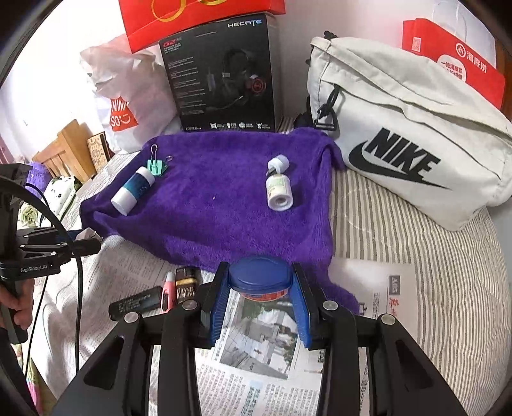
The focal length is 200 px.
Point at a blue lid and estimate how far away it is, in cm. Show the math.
Position in the image: (255, 275)
Edge pixels: (229, 275), (292, 275)
Size in the image = 292 - 229 = 63 px
Real size ≈ 3.5 cm
Distance from the camera = focal length * real size / size in the image = 200 * 3.5 / 63 = 11.1 cm
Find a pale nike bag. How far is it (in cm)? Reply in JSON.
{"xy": [416, 130], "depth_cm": 15.3}
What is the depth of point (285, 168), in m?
0.259
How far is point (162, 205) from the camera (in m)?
0.256
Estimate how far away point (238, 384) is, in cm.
12.1
